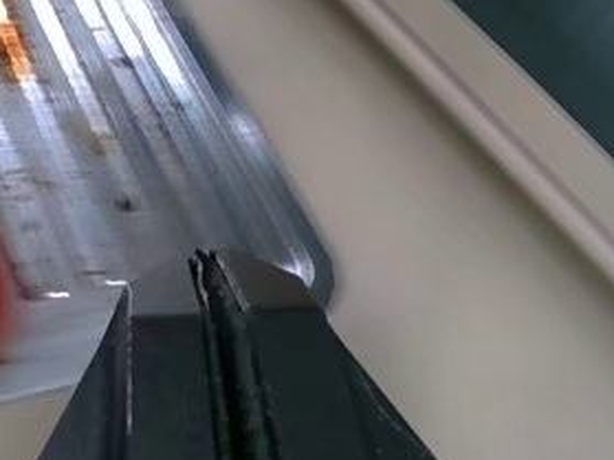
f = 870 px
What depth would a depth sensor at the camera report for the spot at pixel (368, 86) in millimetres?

317

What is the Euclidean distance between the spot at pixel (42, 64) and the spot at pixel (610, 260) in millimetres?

169

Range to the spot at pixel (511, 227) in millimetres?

296

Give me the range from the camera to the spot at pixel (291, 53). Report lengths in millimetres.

319

